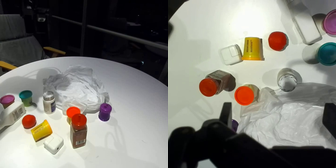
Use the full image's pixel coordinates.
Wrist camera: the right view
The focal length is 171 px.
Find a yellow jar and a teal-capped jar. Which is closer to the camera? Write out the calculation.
Yellow jar: at (252, 48), depth ~ 41.7 cm
Teal-capped jar: at (330, 54), depth ~ 37.6 cm
Compare the depths: 37.6 < 41.7
Closer to the camera: teal-capped jar
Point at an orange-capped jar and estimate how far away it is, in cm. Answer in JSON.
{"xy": [244, 95], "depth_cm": 44.3}
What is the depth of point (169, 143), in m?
0.096
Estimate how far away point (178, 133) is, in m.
0.104
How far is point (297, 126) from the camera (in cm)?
47.2
